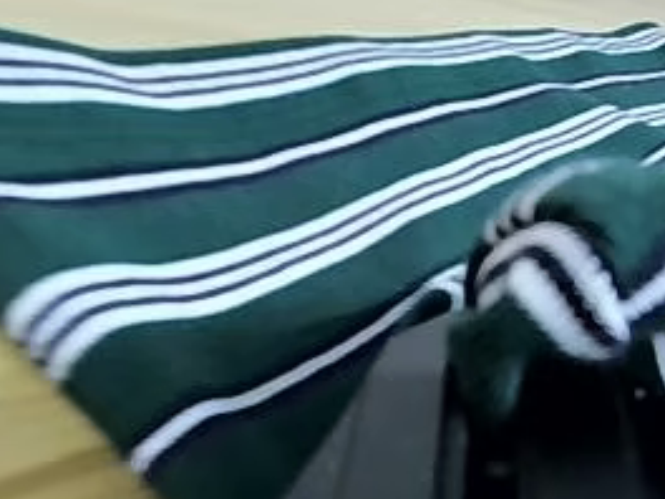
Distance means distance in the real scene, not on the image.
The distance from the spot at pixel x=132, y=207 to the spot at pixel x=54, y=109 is 1.9 cm.
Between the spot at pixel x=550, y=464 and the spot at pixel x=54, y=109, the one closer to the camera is the spot at pixel x=550, y=464.
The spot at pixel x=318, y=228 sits 15.1 cm from the camera.
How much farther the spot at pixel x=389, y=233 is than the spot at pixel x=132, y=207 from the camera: 2.6 cm.
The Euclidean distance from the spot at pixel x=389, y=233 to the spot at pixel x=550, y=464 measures 10.0 cm.
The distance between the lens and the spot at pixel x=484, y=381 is 7.1 cm.
